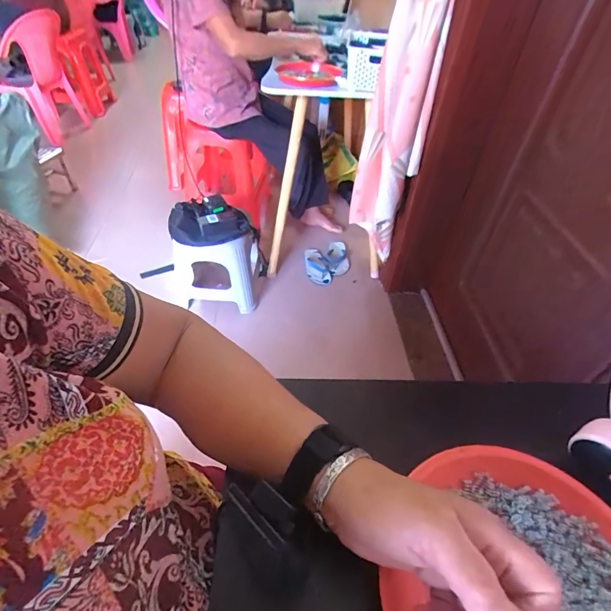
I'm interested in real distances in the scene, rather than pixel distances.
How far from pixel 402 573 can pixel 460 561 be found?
8.1 centimetres

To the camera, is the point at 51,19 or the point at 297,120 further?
the point at 51,19

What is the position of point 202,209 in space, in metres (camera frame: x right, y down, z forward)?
(-0.369, -0.345, 1.329)

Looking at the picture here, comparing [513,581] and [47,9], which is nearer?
[513,581]

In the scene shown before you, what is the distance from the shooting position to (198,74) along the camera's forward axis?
1.37 metres

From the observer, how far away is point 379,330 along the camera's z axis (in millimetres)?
1707

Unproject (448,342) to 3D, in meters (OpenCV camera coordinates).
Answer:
(0.631, 0.162, 1.640)

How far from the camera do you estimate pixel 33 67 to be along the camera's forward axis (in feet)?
7.02

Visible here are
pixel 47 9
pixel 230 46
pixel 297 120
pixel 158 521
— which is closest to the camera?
pixel 158 521

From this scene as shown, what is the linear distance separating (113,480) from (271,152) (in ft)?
5.13

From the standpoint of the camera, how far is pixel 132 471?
0.722 feet

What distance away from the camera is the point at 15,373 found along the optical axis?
18.1cm

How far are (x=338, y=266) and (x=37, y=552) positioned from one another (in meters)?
1.58

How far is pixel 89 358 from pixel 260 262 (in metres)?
1.41

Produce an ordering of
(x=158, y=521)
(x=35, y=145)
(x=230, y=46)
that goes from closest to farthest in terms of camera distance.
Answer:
(x=158, y=521) → (x=230, y=46) → (x=35, y=145)

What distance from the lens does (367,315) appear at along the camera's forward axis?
172.1 centimetres

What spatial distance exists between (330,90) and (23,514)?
4.170ft

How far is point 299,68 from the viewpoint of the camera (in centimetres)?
130.5

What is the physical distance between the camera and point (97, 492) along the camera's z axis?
199mm

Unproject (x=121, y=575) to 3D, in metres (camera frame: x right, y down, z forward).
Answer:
(-0.095, 0.140, 0.193)

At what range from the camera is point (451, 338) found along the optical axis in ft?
5.28

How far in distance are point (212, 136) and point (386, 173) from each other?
0.76 meters
